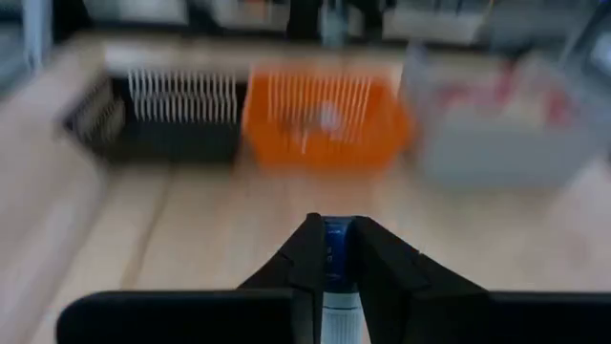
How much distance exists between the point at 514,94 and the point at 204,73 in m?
0.334

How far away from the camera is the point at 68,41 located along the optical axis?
1.551 ft

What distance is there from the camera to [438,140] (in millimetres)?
267

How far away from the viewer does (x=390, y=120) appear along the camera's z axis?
31.1cm

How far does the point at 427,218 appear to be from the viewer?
27.3 centimetres

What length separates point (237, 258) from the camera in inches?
9.18

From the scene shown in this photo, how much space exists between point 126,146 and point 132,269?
0.345 ft

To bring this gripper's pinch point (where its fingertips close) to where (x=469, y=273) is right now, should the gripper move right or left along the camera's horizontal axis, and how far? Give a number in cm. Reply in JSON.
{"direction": "right", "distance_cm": 11.5}

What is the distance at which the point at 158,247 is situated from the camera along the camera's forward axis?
235 millimetres

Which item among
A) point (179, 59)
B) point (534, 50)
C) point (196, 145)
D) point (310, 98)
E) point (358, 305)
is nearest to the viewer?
point (358, 305)

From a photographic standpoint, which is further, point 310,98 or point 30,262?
point 310,98

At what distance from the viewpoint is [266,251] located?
0.239 m

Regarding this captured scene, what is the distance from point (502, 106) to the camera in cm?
31.8

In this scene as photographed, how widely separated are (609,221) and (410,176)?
18.5 cm

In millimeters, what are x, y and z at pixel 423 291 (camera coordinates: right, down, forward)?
(21, 22, 57)

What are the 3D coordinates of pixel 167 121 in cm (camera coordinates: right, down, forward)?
(-15.9, -5.9, 34.9)

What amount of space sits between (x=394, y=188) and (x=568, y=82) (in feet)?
0.784

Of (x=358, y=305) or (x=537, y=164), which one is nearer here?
(x=358, y=305)

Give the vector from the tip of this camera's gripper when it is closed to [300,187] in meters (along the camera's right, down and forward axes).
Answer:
(-0.017, -0.005, 0.181)

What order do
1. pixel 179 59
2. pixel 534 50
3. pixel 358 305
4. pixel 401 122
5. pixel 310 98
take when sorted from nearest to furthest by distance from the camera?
pixel 358 305, pixel 401 122, pixel 310 98, pixel 179 59, pixel 534 50

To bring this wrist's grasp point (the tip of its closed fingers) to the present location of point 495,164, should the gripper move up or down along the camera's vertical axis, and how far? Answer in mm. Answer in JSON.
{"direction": "up", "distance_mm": 27}

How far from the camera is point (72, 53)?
448 mm

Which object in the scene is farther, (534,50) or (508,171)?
(534,50)

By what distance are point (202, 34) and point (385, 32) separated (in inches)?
12.43

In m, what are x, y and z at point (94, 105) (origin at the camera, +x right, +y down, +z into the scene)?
(-0.203, -0.065, 0.292)

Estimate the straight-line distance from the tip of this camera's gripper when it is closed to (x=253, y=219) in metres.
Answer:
0.162

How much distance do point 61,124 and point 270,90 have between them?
0.624 ft
